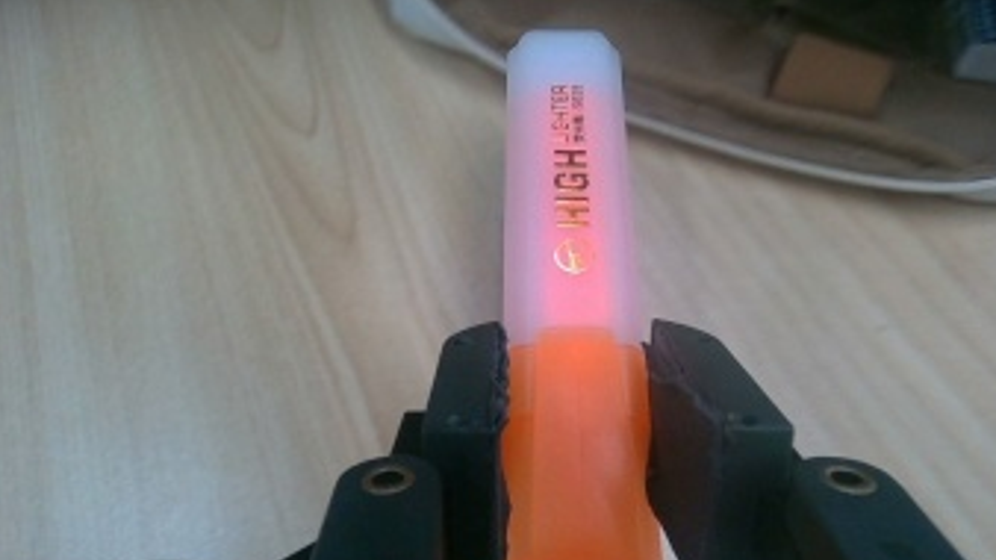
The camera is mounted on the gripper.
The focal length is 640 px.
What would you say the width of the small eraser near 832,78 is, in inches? 0.7 inches.
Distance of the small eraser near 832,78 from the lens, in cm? 16.7 centimetres.
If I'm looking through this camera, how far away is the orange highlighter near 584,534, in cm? 7.5 centimetres.
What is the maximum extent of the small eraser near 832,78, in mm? 26 millimetres.
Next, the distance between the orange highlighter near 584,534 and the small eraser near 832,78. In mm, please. 150 millimetres.
